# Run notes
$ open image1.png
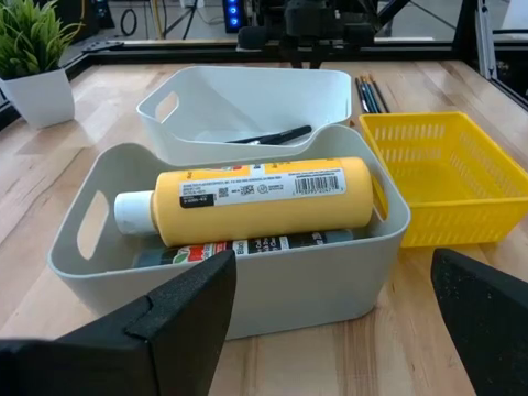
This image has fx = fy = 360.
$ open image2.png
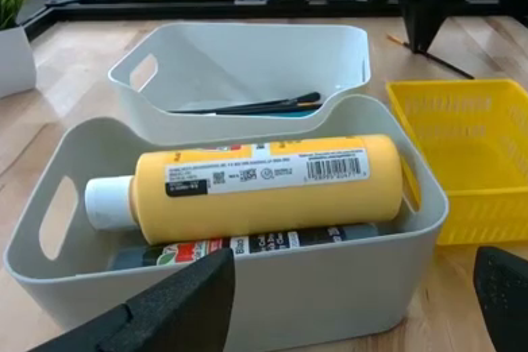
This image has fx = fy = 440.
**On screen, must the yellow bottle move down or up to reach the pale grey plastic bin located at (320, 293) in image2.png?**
down

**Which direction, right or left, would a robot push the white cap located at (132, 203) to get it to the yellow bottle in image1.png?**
right

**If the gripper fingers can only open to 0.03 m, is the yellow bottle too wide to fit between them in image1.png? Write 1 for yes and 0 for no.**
1

